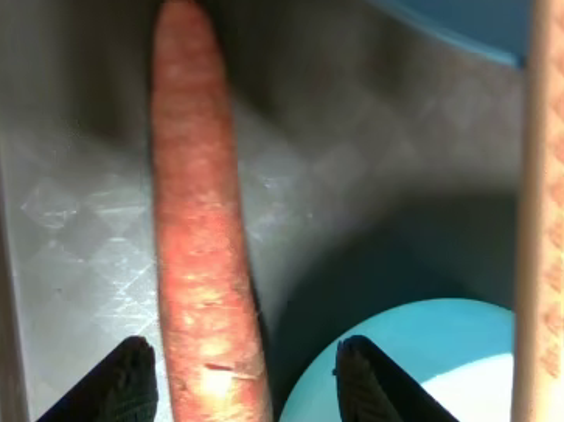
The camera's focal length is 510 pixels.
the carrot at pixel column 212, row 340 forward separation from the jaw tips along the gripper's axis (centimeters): 2.4
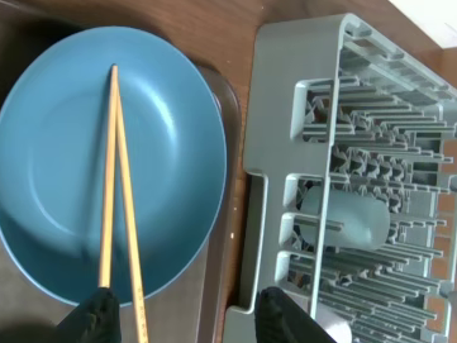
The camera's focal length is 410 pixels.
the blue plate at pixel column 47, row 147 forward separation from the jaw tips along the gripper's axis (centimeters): 20.5
